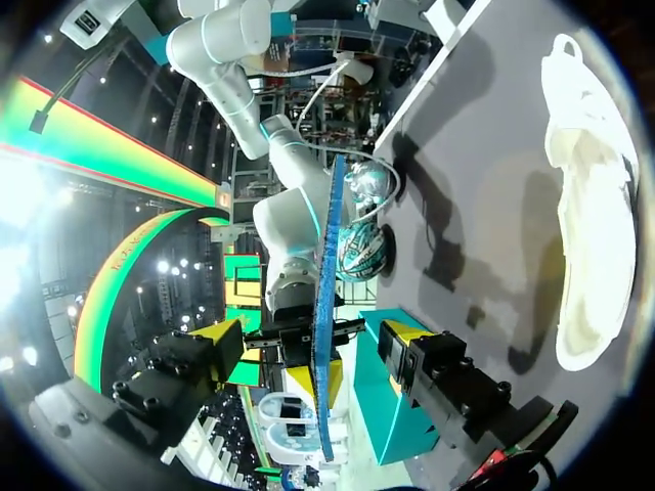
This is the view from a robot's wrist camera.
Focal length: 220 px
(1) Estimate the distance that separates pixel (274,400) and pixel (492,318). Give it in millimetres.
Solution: 6622 mm
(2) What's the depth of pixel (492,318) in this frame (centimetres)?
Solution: 24.9 cm
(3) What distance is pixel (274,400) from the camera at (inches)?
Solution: 195.6 in
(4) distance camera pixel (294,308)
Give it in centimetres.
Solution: 24.0 cm
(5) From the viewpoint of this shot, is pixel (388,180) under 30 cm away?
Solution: nope
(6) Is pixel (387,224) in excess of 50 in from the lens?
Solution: nope
